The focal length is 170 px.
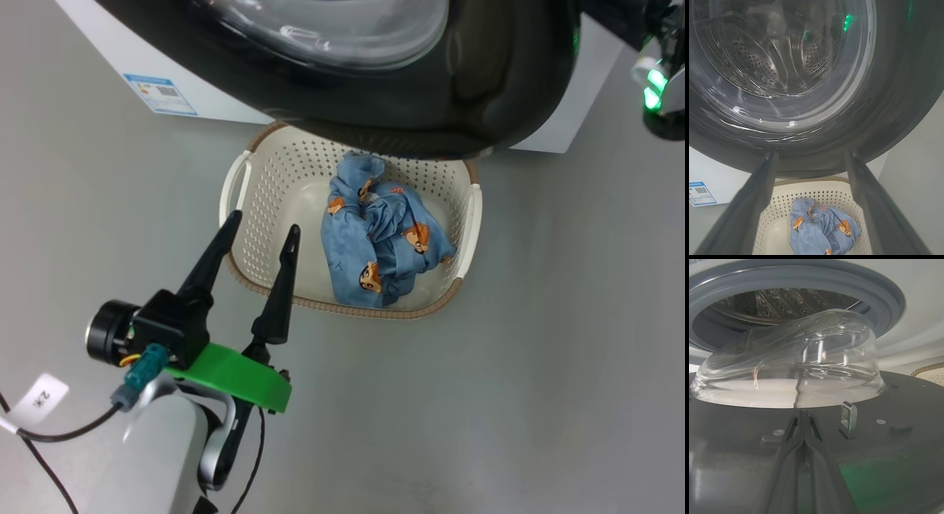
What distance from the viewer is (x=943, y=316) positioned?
0.253 meters

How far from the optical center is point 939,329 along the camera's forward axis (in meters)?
0.294

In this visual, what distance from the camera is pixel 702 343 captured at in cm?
22.2

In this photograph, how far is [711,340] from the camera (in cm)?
23.4
